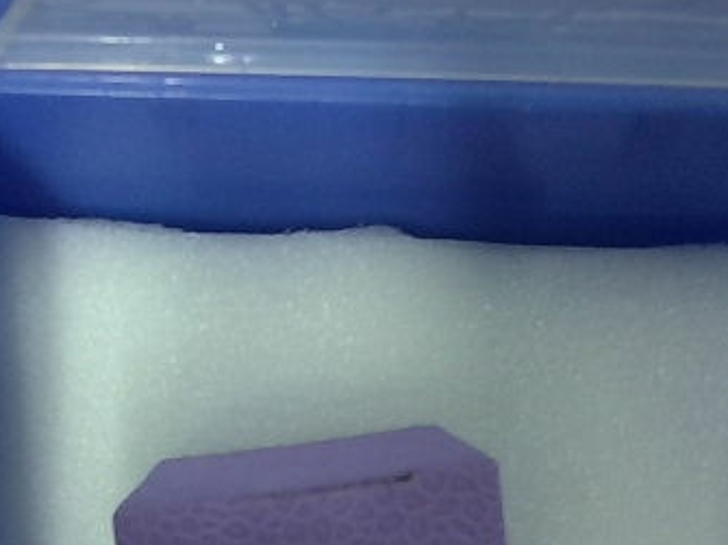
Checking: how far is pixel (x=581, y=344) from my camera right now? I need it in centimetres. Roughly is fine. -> 22 centimetres
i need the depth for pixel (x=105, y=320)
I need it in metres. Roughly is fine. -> 0.21 metres
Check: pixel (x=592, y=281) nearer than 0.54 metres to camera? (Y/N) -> Y
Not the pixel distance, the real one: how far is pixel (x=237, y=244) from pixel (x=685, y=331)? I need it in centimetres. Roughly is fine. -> 10 centimetres
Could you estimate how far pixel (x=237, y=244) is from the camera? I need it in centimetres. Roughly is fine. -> 21 centimetres
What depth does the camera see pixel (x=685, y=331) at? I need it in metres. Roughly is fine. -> 0.22 metres
